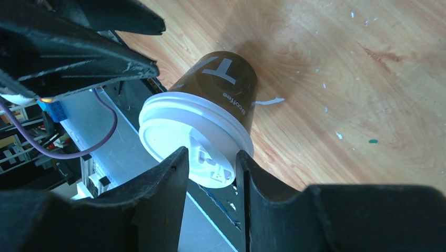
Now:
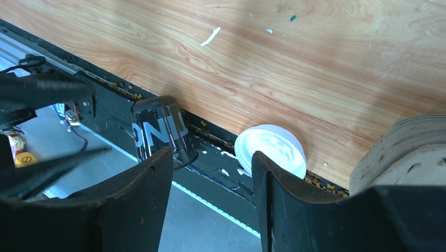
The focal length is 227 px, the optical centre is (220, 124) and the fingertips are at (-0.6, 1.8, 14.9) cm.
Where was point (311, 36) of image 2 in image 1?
[383, 168]
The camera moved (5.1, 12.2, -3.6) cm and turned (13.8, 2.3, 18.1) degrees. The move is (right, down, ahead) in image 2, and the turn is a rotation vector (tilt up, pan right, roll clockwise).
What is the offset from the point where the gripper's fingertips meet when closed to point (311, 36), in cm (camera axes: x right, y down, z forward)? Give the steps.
Match in image 1: (383, 168)
Lens distortion: small
With the camera's turn undone = (383, 168) rotated by (-13.8, -2.3, -18.1) degrees = (391, 171)
Parallax in y = 171 - 36 = 135 px
Pixels from centre = 171 - 124 = 47 px
Depth = (focal length × move down - pixels from centre × move ahead) / parallax = (227 × 12.2 - 47 × (-3.6)) / 135 = (2769.4 - (-169.2)) / 135 = 2938.6 / 135 = 21.8 cm
Right of the camera ≈ 8.8 cm
Down from the camera ≈ -8.6 cm
From the fingertips = (right, down, depth) - fingertips = (8.8, -8.6, 21.8) - (-0.6, 1.8, 14.9) = (9.4, -10.4, 6.9) cm
Would closing now pinch that exact spot? no
